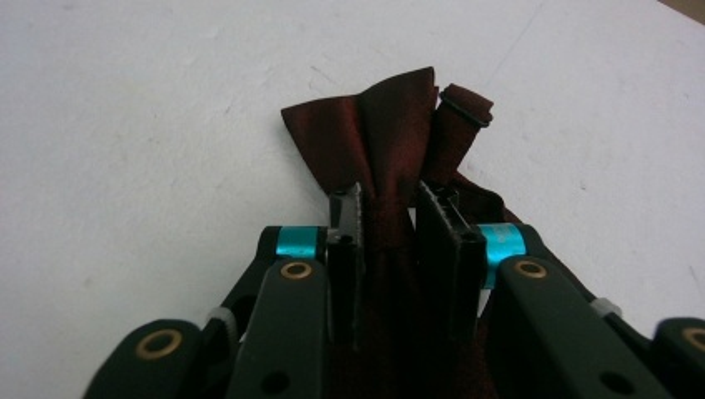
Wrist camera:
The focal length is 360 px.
The spot at <52, 192> sits 108 mm from the camera.
Taking depth into account, the spot at <640, 157> and the spot at <444, 148> are 128 mm apart.
In this image, the depth of the spot at <640, 157> is roughly 178 mm.
Measured from the camera, the farther of the spot at <444, 148> and the spot at <215, 47> is the spot at <215, 47>.
The camera is separated from the spot at <260, 177> by 127 mm.
